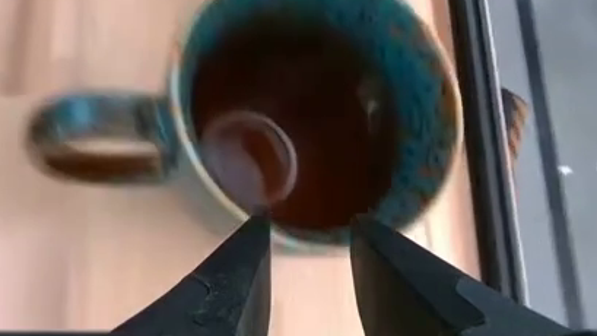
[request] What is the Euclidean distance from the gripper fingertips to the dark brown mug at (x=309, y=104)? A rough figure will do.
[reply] About 11 centimeters.
